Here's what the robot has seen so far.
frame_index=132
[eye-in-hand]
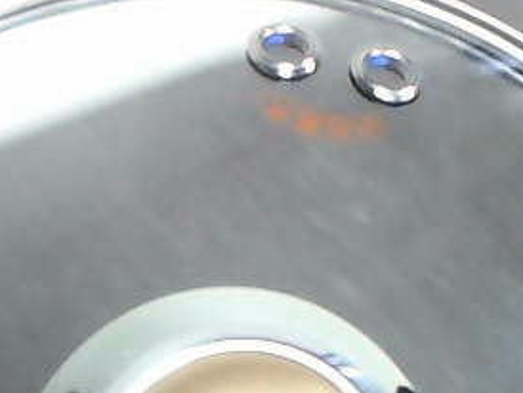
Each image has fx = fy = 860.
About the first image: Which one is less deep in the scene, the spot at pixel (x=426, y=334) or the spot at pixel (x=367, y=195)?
The spot at pixel (x=426, y=334).
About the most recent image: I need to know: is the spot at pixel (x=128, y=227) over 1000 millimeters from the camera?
No.
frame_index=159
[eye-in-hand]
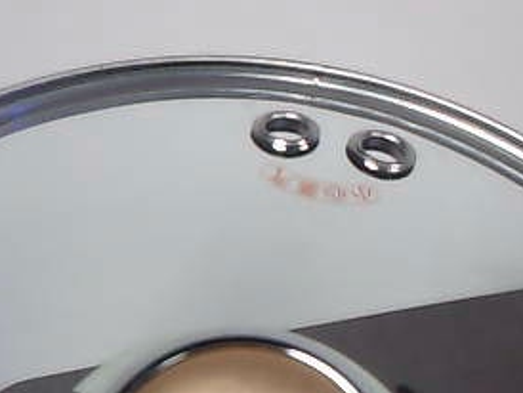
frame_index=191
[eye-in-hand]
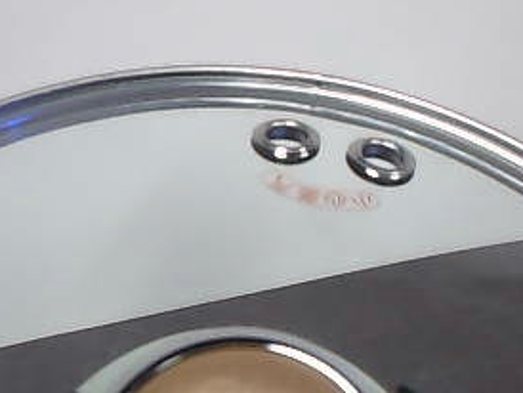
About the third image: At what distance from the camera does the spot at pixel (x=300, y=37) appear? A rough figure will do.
Approximately 875 millimeters.
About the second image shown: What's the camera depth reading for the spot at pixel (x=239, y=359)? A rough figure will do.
Approximately 107 millimeters.
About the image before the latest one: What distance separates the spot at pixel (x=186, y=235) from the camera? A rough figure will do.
Approximately 200 millimeters.
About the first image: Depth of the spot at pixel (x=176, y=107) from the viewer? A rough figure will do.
Approximately 898 millimeters.
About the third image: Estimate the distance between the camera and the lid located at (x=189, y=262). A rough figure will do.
Approximately 925 millimeters.
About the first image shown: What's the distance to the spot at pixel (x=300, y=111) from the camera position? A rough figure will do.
Approximately 885 millimeters.
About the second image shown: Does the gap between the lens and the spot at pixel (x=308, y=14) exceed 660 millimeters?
Yes.
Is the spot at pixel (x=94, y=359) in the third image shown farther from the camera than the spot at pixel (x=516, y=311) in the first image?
Yes.
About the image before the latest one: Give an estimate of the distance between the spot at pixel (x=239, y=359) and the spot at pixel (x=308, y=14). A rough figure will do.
Approximately 790 millimeters.
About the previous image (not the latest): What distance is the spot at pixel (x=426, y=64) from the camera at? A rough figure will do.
Approximately 898 millimeters.
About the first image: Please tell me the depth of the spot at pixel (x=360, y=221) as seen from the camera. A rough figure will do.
Approximately 755 millimeters.
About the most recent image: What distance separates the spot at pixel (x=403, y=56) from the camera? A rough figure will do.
Approximately 898 millimeters.
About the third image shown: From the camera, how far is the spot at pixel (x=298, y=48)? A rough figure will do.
Approximately 880 millimeters.
